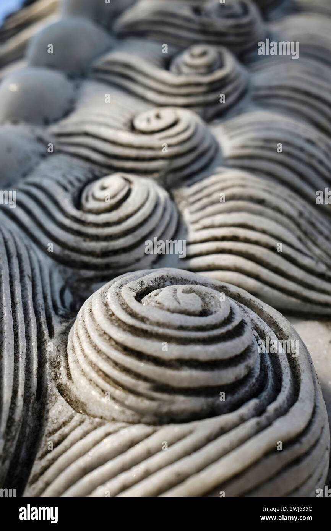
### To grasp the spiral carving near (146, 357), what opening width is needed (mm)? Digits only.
64

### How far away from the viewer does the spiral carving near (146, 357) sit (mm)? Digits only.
254

